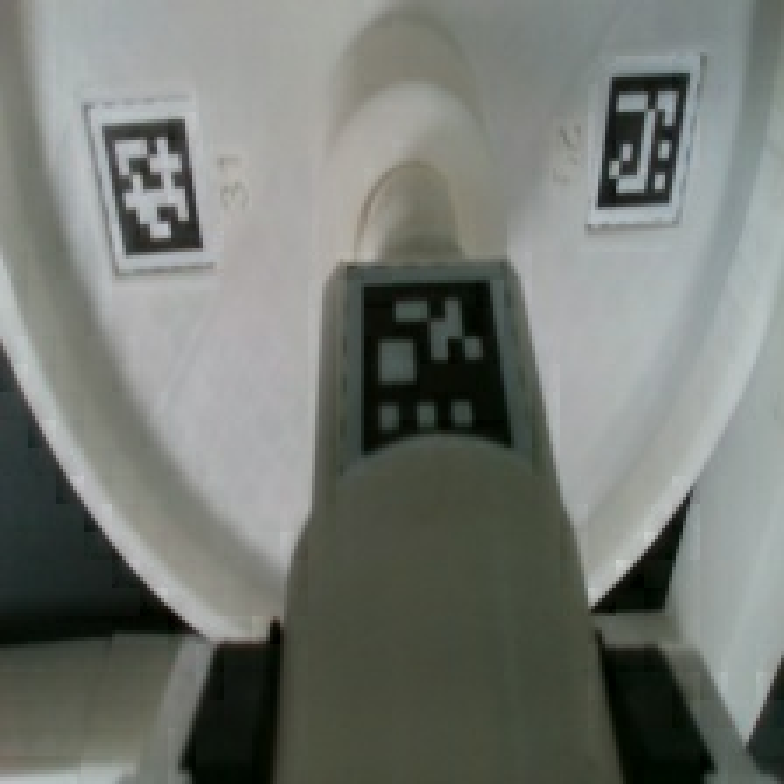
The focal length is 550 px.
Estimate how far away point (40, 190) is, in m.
0.135
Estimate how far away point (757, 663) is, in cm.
18.1
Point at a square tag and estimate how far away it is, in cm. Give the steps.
Location: (645, 117)
Edge pixels: (600, 137), (690, 146)
Size in the image = √((690 - 600)² + (146 - 137)²) = 90 px
True size ≈ 2.5 cm
Depth = focal length × true size / size in the image = 550 × 2.5 / 90 = 15.3 cm
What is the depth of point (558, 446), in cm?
18.0
